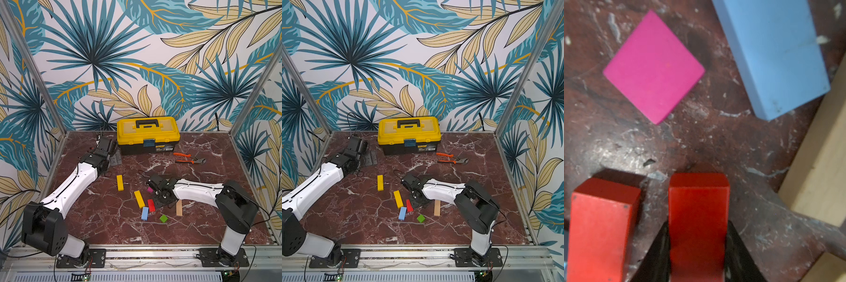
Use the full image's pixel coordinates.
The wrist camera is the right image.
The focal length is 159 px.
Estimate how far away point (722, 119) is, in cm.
8.3
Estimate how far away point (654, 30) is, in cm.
6.1
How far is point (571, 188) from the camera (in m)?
0.092
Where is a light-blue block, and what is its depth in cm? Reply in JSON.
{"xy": [774, 54], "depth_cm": 6.3}
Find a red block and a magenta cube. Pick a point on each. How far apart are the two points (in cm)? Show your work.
Red block: pixel (697, 210), depth ≈ 7.7 cm
Magenta cube: pixel (654, 67), depth ≈ 6.4 cm
Difference across the image ≈ 6.1 cm
Depth difference = 7.7 - 6.4 = 1.3 cm
Distance = sqrt(difference across the image^2 + depth difference^2) = sqrt(6.1^2 + 1.3^2) = 6.2 cm
